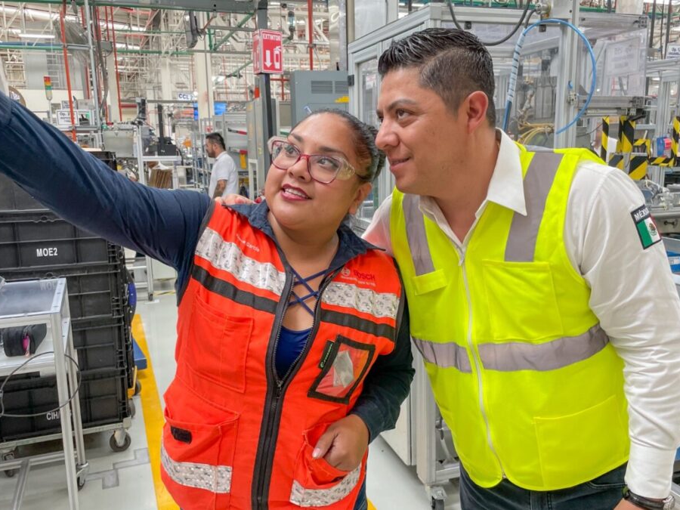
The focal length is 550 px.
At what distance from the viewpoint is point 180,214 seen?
115 centimetres

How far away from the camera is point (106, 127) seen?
21.2ft

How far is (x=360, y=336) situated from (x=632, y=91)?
2.26 m

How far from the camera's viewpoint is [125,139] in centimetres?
658

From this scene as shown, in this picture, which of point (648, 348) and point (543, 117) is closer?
point (648, 348)

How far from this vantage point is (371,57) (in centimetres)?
288

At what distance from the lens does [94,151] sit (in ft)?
10.2

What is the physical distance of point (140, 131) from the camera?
581cm

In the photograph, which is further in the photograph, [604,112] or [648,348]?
[604,112]

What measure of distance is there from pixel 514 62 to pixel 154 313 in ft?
15.6

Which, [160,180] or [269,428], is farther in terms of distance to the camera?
[160,180]

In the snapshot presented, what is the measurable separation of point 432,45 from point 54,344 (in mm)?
1886

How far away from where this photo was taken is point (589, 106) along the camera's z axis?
256cm

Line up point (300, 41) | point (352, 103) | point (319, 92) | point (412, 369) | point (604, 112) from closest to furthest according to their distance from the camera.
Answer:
point (412, 369), point (604, 112), point (352, 103), point (319, 92), point (300, 41)

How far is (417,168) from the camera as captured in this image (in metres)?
1.16

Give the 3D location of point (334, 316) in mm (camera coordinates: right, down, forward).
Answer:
(-12, 130, 1155)

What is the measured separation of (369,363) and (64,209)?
68 centimetres

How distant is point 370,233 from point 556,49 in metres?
1.61

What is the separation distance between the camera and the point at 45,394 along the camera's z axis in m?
3.08

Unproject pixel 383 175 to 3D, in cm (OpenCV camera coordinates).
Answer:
(22, -40, 280)

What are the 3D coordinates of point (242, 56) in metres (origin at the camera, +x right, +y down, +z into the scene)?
(-2.89, -5.87, 16.38)

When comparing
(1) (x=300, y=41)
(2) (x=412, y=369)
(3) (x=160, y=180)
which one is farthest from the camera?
(1) (x=300, y=41)

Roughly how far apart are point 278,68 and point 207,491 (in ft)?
15.7
